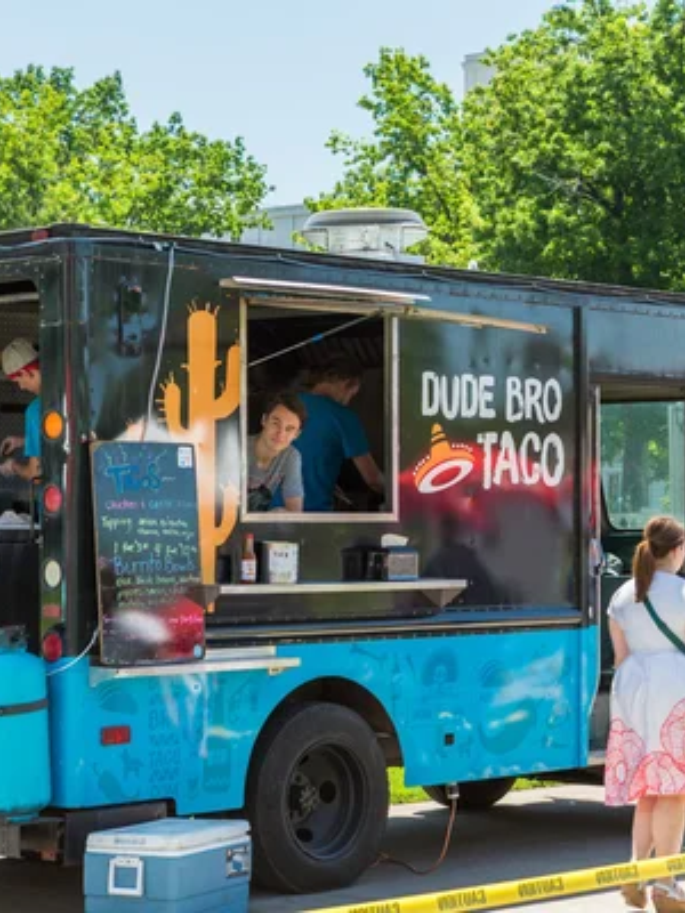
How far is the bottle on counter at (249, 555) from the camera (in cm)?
903.1
